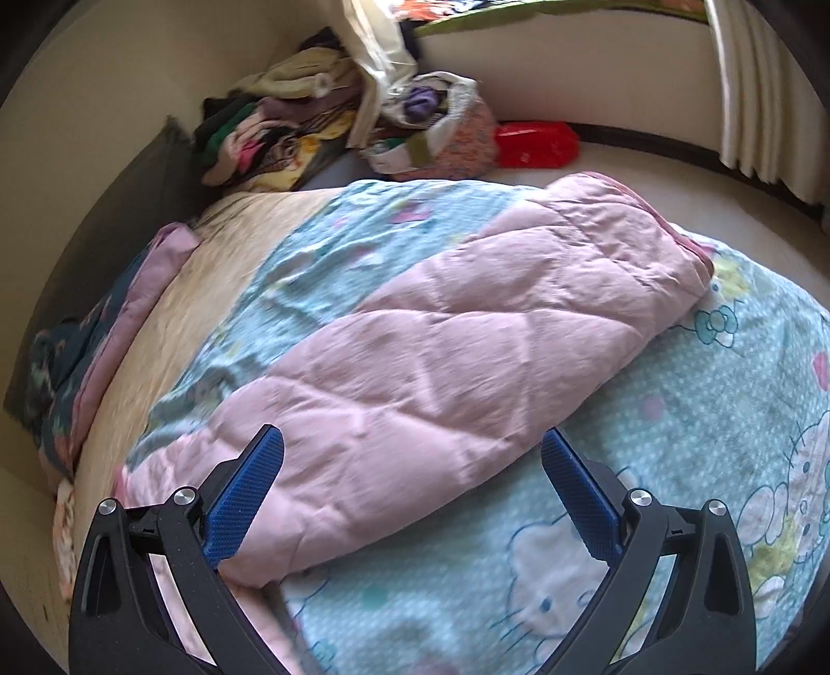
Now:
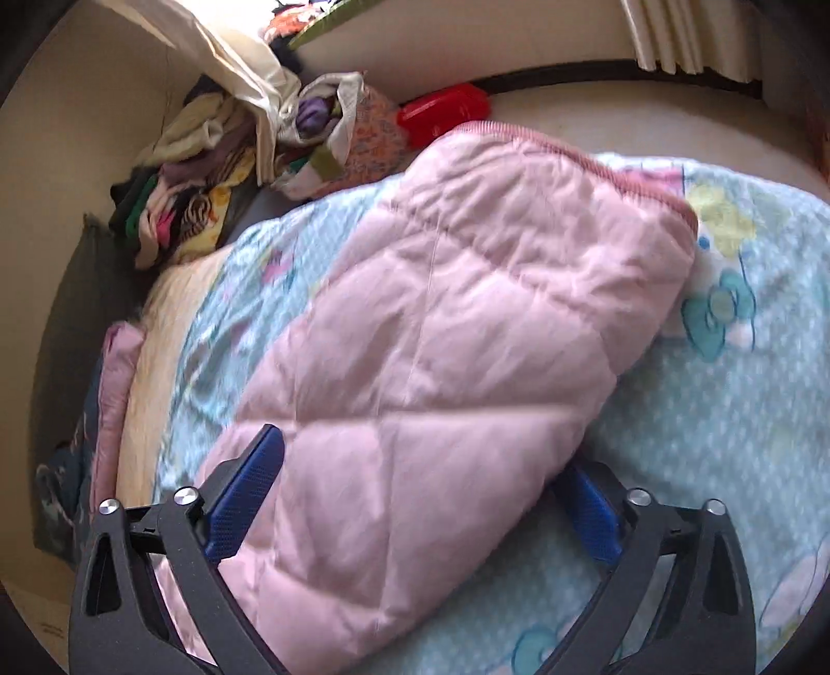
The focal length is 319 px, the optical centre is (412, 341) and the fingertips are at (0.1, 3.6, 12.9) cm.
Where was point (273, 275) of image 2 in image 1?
[407, 219]
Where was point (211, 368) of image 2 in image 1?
[315, 275]
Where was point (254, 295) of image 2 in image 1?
[383, 229]
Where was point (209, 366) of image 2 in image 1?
[313, 273]
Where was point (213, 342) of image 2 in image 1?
[322, 255]
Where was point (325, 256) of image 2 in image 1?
[468, 218]
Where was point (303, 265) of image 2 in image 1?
[443, 219]
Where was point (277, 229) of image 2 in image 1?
[407, 187]
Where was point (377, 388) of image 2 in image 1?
[531, 294]
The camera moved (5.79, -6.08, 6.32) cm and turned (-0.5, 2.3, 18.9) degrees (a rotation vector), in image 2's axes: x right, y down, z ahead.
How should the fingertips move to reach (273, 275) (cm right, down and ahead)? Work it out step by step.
Same point in image 1: (407, 219)
Lens distortion: too large to triangulate
Depth: about 24.5 cm
Right of the camera: about -11.6 cm
Down from the camera: about -5.4 cm
From the fingertips = (right, down, depth) - fingertips = (-11.6, -5.4, 24.5) - (0.1, 3.6, 12.9) = (-11.7, -9.0, 11.6) cm
Is that point where the fingertips would close? no
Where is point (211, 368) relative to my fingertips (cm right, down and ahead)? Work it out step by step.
Same point in image 1: (315, 275)
Lens distortion: too large to triangulate
Depth: about 27.0 cm
Right of the camera: about -19.9 cm
Down from the camera: about 2.7 cm
From the fingertips = (right, down, depth) - fingertips = (-19.9, 2.7, 27.0) - (0.1, 3.6, 12.9) = (-20.0, -0.9, 14.1) cm
Is that point where the fingertips would close? no
